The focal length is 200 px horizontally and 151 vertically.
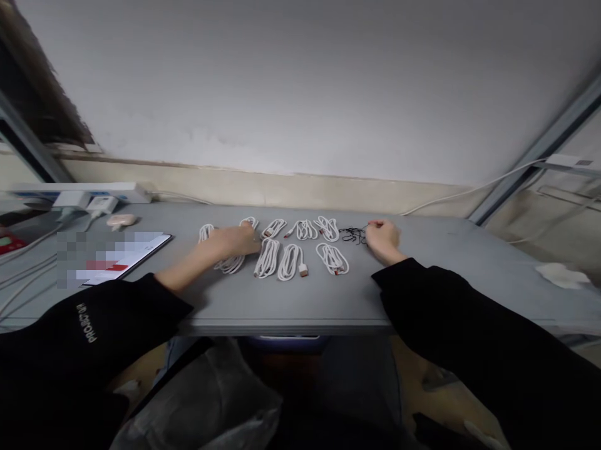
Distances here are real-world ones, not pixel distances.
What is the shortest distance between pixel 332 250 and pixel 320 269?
0.196ft

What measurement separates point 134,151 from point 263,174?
29.9 centimetres

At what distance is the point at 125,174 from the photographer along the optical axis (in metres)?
0.506

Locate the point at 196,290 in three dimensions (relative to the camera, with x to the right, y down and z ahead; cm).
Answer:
(-13.0, 10.9, 25.3)

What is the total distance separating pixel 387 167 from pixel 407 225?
0.222 m

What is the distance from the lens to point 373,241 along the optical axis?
0.348 m

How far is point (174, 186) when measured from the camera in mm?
521

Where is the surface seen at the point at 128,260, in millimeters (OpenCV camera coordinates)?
(-275, 75, 327)

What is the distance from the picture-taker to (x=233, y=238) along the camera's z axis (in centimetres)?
28.9

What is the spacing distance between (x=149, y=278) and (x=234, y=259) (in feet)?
0.373

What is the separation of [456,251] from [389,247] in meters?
0.207

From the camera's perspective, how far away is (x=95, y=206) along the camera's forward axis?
461 mm

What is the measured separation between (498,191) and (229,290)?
73.2cm

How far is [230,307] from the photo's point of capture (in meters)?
0.263

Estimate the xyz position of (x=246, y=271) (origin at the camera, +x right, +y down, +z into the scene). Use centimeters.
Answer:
(-8.7, 10.1, 32.3)

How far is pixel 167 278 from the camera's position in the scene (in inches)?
9.32

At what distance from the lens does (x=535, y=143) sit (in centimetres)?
44.1

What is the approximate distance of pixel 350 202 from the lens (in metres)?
0.566
